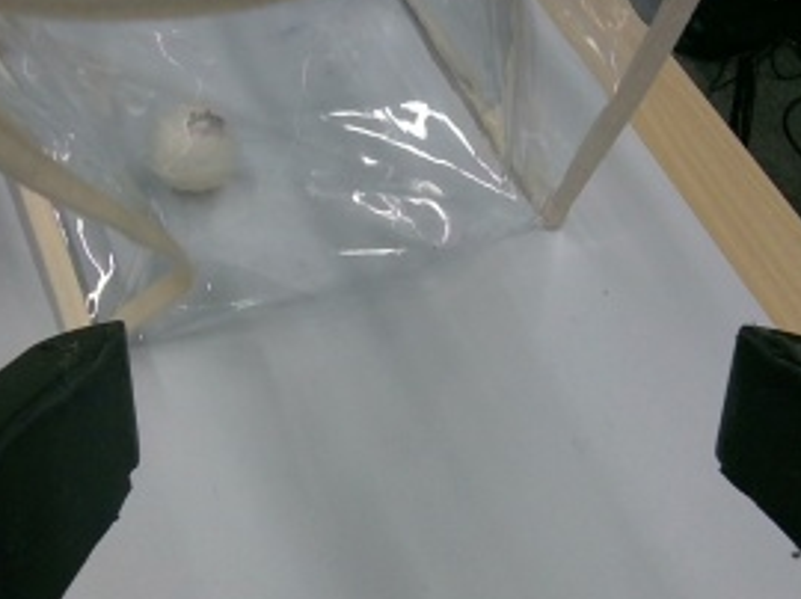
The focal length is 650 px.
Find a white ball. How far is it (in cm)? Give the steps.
Location: (191, 146)
Edges: (152, 151), (235, 151)
Size in the image = 235 - 152 = 83 px
Real size ≈ 4.1 cm
Depth = focal length · real size / size in the image = 650 · 4.1 / 83 = 32.1 cm
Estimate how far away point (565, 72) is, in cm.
40.9
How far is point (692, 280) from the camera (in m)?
0.346
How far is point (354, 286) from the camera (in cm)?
30.7
